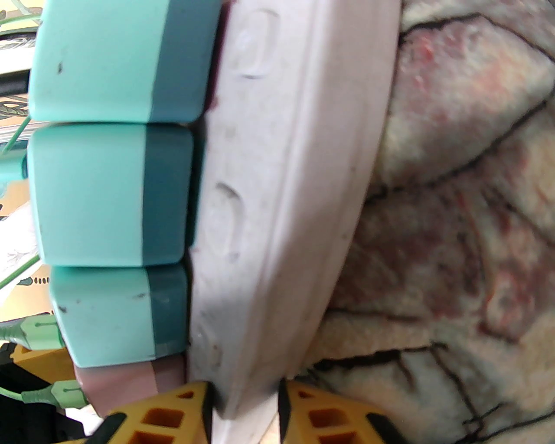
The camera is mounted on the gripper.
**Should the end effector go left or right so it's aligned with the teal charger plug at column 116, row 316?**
Left

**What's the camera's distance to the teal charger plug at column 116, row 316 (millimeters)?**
81 mm

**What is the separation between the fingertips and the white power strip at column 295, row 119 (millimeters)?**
79 mm

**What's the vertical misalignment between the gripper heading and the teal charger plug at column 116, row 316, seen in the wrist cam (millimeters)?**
Up 22 mm

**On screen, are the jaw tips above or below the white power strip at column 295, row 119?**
Below

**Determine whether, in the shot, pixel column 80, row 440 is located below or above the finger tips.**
Below

